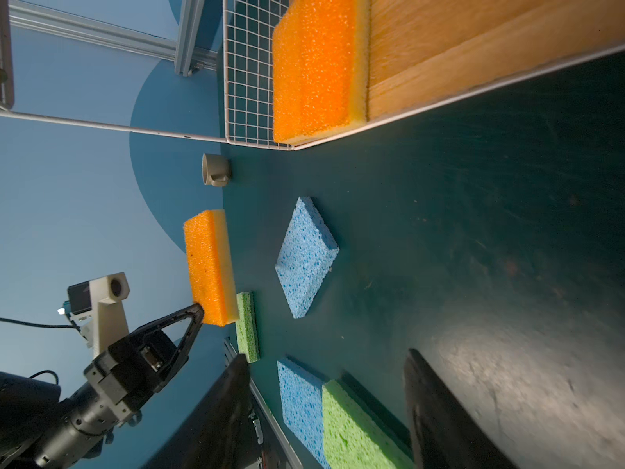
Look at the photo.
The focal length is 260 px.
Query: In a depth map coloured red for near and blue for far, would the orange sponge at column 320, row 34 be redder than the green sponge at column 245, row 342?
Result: yes
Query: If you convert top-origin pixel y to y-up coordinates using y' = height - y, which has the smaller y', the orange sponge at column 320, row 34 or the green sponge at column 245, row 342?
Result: the green sponge
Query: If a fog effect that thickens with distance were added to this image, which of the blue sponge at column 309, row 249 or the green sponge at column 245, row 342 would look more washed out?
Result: the green sponge
